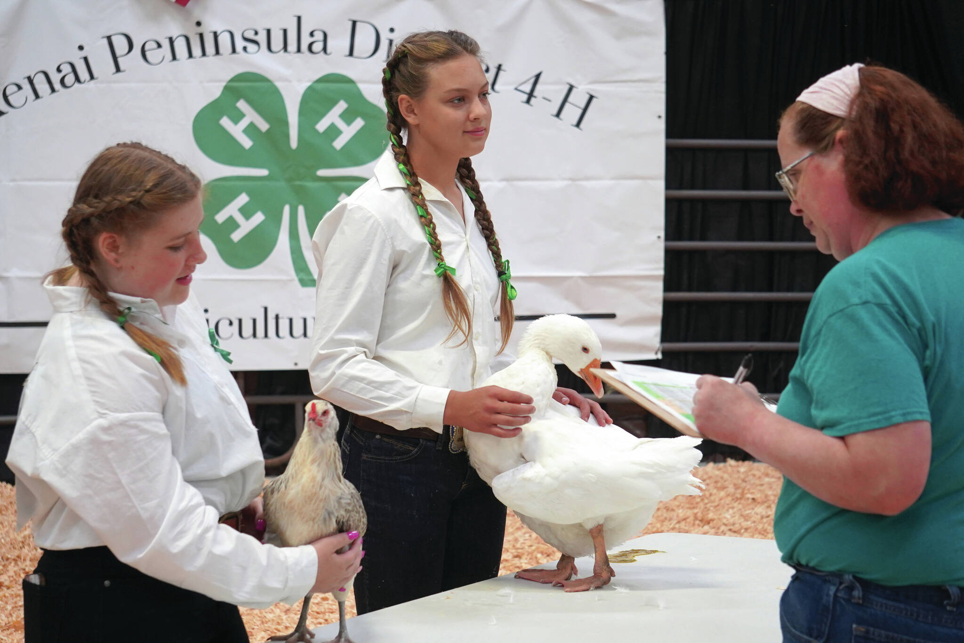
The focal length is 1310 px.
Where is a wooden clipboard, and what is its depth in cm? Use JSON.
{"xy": [646, 402], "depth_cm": 214.0}
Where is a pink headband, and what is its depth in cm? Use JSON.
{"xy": [834, 91], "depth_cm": 190.9}
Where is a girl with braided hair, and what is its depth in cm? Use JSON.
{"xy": [420, 329], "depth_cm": 259.7}
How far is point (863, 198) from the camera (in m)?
1.88
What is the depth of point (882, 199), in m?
1.87
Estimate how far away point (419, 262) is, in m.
2.59
